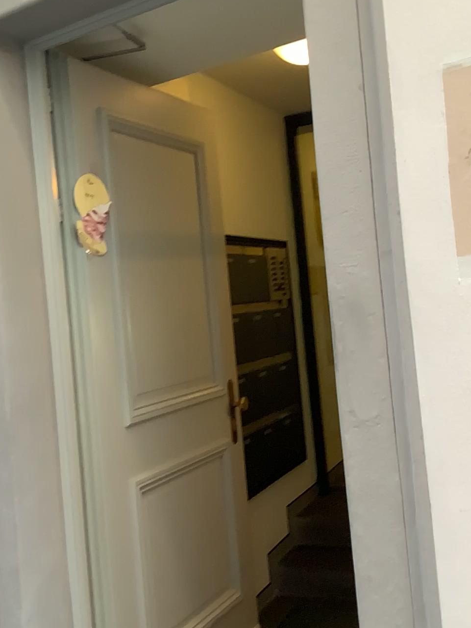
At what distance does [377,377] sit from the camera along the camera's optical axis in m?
1.56

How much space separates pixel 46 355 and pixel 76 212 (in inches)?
18.3

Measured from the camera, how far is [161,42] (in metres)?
2.62

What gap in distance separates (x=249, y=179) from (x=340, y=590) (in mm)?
2173

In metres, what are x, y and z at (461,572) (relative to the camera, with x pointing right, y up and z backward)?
(0.42, -0.47, -1.47)

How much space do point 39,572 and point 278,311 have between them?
231 cm

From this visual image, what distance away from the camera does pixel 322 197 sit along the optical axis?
1.63 meters

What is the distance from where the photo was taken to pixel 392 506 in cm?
157

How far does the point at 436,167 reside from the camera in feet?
4.72

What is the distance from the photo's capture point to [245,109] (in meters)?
4.33

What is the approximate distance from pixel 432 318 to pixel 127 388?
140 cm

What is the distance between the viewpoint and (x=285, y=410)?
170 inches

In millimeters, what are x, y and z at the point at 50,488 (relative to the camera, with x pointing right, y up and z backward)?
(-549, -514, -2331)

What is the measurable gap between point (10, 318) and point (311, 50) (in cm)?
117

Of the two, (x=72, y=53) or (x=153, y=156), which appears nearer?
(x=72, y=53)

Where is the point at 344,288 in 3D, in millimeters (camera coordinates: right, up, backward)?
(221, 51, -1597)

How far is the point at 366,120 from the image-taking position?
1554mm

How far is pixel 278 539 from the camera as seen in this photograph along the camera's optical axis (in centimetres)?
420

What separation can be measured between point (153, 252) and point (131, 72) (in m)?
0.65
